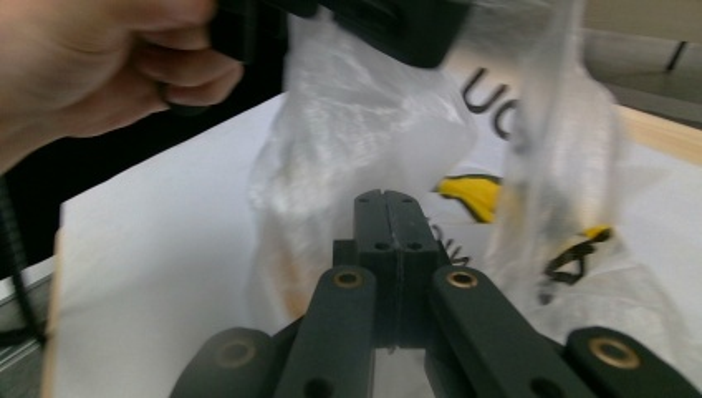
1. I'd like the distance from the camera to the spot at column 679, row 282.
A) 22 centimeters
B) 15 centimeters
A
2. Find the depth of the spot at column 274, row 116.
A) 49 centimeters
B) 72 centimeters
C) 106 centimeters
A
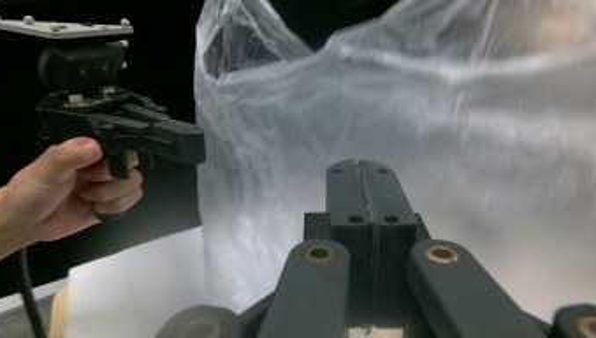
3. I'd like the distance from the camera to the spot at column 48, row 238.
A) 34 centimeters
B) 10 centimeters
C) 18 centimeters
A
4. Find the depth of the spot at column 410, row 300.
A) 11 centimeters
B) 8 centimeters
B
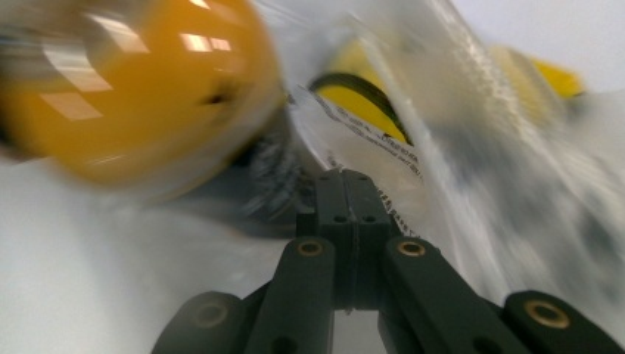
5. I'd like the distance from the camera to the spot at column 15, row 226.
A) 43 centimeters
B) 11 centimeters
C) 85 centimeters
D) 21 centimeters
D
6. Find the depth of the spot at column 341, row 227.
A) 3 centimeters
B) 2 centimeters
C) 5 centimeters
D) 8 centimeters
D
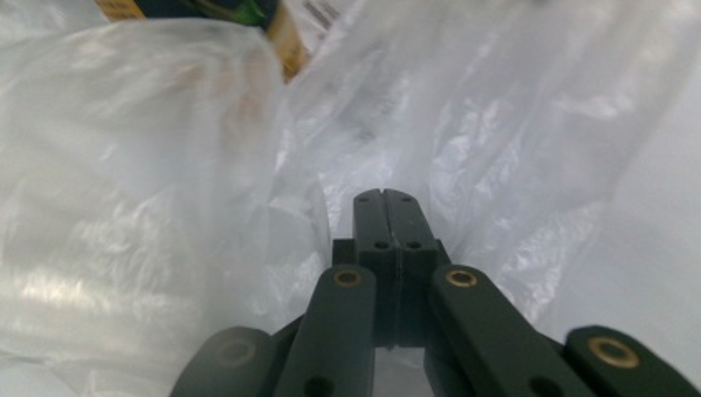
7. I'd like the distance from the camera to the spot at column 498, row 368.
5 centimeters.
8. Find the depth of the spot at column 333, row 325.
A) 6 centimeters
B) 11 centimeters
A
